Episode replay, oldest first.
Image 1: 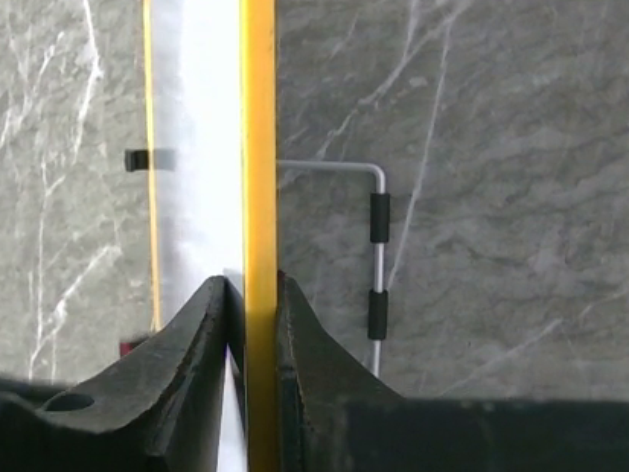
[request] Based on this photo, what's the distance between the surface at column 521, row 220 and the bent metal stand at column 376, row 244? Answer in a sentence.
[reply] I'd say 7.5 centimetres.
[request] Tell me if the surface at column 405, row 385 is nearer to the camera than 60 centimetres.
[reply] Yep.
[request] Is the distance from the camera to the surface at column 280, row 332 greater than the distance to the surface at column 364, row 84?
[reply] Nope.
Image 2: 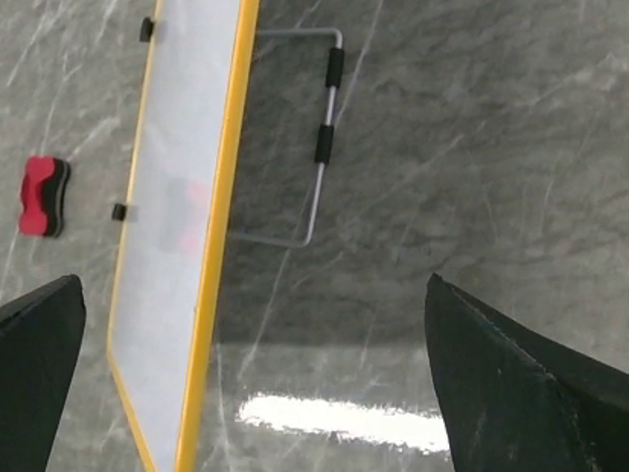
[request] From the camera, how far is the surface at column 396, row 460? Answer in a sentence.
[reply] The surface at column 396, row 460 sits about 37.3 centimetres away.
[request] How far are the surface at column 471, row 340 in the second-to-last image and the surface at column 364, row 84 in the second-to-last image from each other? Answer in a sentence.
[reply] That's roughly 14.4 centimetres.
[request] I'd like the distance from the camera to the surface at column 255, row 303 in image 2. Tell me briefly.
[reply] Roughly 42.6 centimetres from the viewpoint.
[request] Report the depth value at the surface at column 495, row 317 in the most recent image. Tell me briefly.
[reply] Looks like 11.5 centimetres.
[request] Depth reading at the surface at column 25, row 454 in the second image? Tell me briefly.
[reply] Estimated at 11.3 centimetres.
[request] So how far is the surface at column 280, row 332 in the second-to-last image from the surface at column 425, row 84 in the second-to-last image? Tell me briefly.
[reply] Just about 22.3 centimetres.
